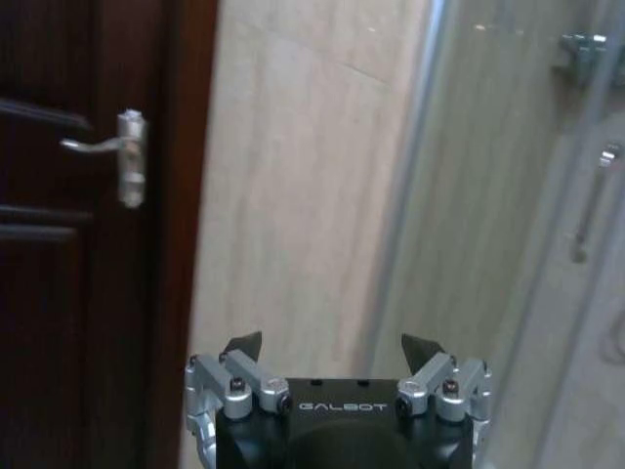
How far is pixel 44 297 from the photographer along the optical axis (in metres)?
0.610

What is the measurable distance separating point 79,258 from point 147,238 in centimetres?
12.3

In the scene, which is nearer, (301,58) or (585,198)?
(585,198)

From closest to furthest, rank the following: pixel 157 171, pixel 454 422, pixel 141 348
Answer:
pixel 454 422
pixel 157 171
pixel 141 348

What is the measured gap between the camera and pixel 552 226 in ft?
1.955

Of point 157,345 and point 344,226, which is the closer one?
point 157,345

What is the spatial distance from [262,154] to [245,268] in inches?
7.44

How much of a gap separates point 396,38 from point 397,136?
0.175m

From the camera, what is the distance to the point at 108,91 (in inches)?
22.95

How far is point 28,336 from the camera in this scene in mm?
612

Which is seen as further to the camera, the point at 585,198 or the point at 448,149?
the point at 448,149

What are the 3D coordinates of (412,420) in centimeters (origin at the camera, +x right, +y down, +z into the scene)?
(3.6, 5.4, 12.3)

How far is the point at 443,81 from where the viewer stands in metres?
0.830

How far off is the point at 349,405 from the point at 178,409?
665 mm

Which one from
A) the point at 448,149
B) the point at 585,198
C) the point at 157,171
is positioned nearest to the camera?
the point at 585,198

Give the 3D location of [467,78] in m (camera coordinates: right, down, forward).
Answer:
(0.390, -0.311, 0.843)

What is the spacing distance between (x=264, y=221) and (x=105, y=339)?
15.37 inches

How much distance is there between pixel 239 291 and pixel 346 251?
11.23 inches

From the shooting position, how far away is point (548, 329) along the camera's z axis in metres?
1.217

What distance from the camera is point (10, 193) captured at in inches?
21.65

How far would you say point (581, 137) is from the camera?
0.550m

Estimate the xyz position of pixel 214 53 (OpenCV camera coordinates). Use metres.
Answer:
(-0.182, -0.237, 0.551)

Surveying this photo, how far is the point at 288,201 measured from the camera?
2.353 ft
